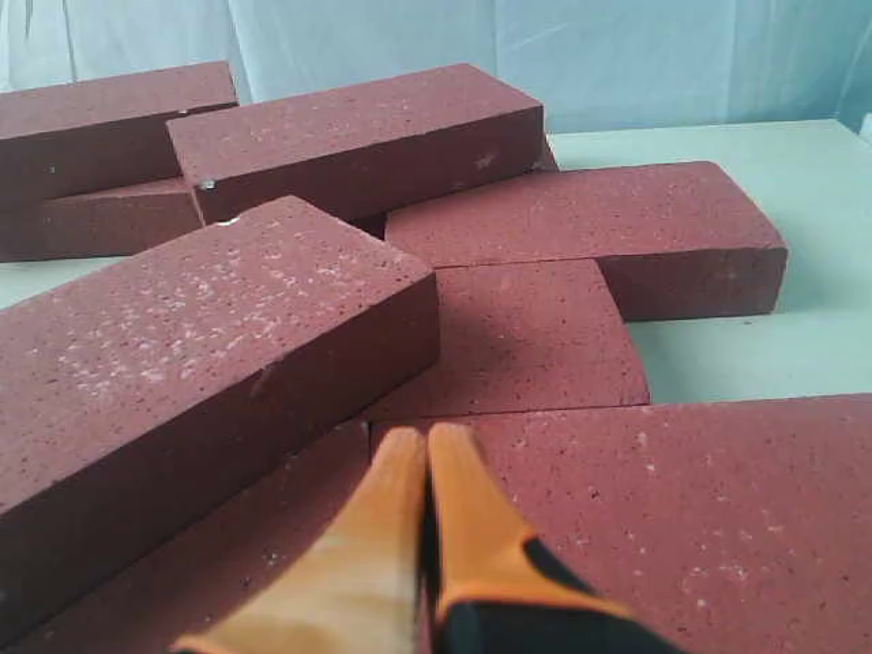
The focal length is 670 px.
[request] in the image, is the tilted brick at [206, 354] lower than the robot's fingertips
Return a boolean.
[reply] false
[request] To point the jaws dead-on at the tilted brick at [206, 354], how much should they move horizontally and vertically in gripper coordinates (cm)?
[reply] 8.5 to the left, 3.8 down
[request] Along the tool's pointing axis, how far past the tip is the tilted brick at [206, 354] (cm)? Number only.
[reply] 13.3
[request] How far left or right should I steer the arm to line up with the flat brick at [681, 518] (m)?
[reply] 0.091 to the right
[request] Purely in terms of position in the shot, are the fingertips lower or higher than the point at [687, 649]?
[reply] higher
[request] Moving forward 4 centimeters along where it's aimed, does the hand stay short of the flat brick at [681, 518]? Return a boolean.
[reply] true
